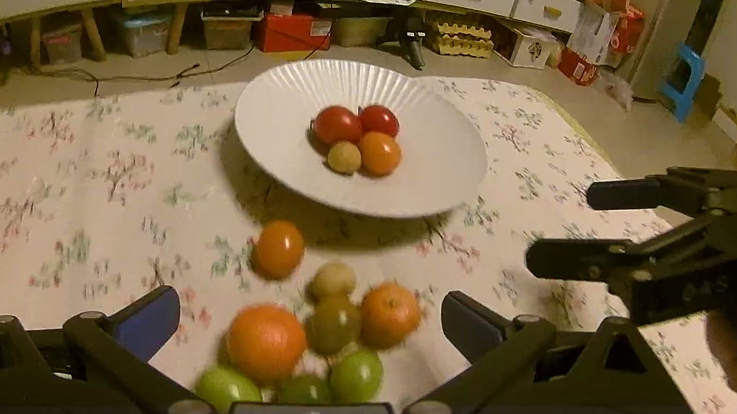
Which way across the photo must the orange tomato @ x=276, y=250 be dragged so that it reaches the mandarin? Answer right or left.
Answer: right
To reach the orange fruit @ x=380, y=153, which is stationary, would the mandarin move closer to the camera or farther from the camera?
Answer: farther
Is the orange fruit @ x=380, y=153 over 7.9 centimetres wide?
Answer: no
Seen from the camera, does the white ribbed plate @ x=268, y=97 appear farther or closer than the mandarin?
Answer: farther
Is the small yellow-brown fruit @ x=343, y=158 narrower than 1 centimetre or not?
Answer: no
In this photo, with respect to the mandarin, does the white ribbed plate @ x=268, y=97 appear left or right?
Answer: left
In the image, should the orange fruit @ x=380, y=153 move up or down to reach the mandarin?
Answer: down
